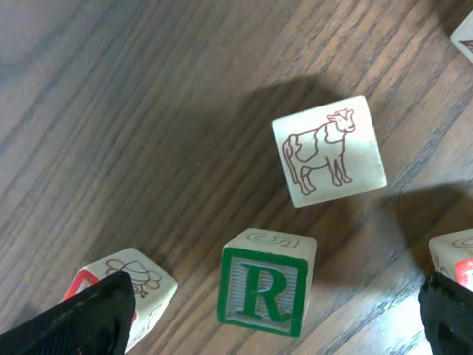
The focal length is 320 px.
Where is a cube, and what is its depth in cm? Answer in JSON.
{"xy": [267, 262], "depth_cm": 10.5}
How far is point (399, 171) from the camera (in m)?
0.12
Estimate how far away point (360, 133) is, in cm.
9.7
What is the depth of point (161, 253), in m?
0.15
